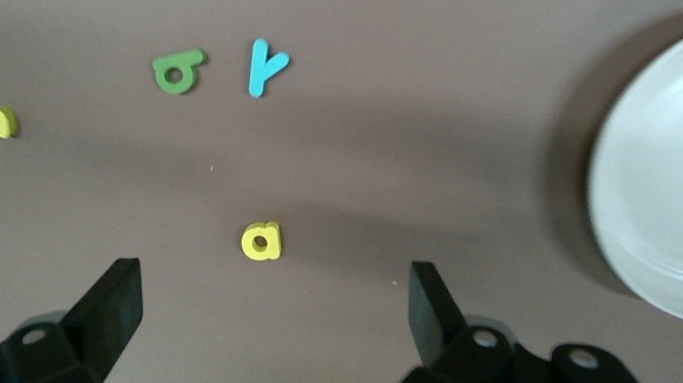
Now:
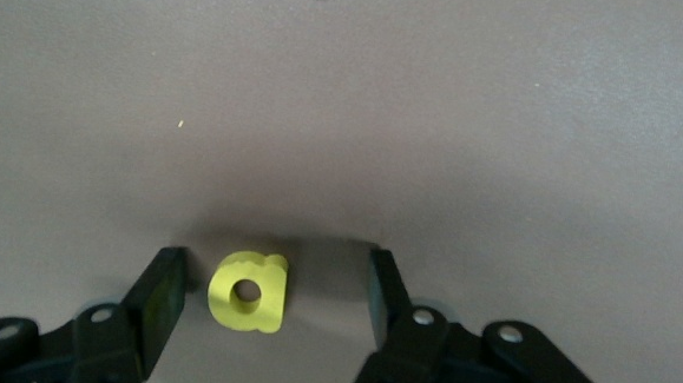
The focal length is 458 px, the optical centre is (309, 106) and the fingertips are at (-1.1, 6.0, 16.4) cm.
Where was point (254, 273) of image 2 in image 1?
[261, 232]
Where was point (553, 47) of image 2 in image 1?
[380, 87]
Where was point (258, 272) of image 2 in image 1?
[263, 231]
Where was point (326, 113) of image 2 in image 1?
[277, 150]
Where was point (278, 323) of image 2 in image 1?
[278, 254]
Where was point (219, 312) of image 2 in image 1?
[249, 253]
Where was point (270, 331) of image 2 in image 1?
[275, 258]
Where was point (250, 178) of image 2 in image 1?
[250, 187]
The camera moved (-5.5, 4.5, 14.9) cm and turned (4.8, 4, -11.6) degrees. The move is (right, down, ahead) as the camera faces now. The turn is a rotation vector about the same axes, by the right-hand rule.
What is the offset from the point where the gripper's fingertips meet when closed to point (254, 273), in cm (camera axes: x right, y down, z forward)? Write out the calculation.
Match in image 1: (261, 232)
Lens distortion: small
With the camera's turn undone = (261, 232) rotated by (-4.8, -4, 11.6) degrees = (197, 260)
Shift in x = 197 - 254 = -57 px
Pixels from centre = 197 - 309 = -112 px
Depth = (focal length * move right - pixels from centre * move ahead) / shift = (458 * (-5.5) - (-112) * 14.9) / (-57) = (-2519 - (-1668.8)) / (-57) = -850.2 / (-57) = 14.9 cm
Right of the camera = (x - centre x) * depth / focal length = (254 - 309) * 14.9 / 458 = -1.8 cm
Down from the camera = (y - centre y) * depth / focal length = (273 - 106) * 14.9 / 458 = 5.4 cm
From the fingertips = (right, down, depth) - fingertips = (-1.8, 5.4, 14.9) - (-1.1, 6.0, 16.4) = (-0.7, -0.6, -1.5) cm
Would the fingertips close on that exact spot? yes
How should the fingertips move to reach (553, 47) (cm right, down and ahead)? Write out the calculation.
Match in image 1: (380, 87)
Lens distortion: small
With the camera's turn undone = (380, 87) rotated by (-4.8, -4, 11.6) degrees = (346, 136)
Shift in x = 346 - 553 = -207 px
Pixels from centre = 346 - 309 = 37 px
Depth = (focal length * move right - pixels from centre * move ahead) / shift = (458 * (-5.5) - 37 * 14.9) / (-207) = (-2519 - 551.3) / (-207) = -3070.3 / (-207) = 14.8 cm
Right of the camera = (x - centre x) * depth / focal length = (553 - 309) * 14.8 / 458 = 7.9 cm
Down from the camera = (y - centre y) * depth / focal length = (47 - 106) * 14.8 / 458 = -1.9 cm
From the fingertips = (right, down, depth) - fingertips = (7.9, -1.9, 14.8) - (-1.1, 6.0, 16.4) = (9.0, -7.9, -1.6) cm
Would the fingertips close on that exact spot? no
